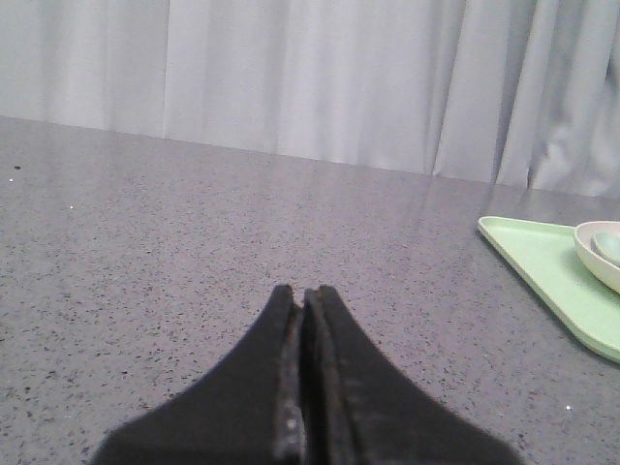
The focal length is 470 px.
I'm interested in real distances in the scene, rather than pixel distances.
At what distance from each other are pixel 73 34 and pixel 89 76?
62mm

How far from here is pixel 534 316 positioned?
362 mm

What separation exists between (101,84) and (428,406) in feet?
2.561

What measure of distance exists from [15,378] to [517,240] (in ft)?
1.539

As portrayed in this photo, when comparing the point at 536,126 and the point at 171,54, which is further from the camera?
the point at 536,126

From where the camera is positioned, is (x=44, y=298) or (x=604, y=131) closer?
(x=44, y=298)

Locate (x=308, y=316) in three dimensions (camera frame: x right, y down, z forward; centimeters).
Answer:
(-0.1, 2.5, 11.1)

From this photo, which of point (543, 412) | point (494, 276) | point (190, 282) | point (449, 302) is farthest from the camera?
point (494, 276)

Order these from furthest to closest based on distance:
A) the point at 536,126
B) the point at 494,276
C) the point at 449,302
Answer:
the point at 536,126
the point at 494,276
the point at 449,302

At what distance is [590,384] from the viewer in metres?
0.290

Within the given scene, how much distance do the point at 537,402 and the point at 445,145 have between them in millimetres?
552

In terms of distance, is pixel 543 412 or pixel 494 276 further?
pixel 494 276

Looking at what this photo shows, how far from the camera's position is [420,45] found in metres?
0.719

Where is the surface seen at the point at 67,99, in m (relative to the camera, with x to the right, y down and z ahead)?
(-0.379, -0.174, 0.745)

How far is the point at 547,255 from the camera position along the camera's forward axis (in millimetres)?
488

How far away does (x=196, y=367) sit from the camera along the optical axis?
25.6 centimetres

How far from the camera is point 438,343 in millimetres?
310

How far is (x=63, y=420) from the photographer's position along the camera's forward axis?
211 mm

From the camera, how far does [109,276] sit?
0.333m

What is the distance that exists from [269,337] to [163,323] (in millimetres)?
220

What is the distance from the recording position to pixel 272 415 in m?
0.063

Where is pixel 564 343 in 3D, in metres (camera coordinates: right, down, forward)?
(0.175, 0.091, 0.331)

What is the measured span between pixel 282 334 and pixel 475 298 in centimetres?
31.9
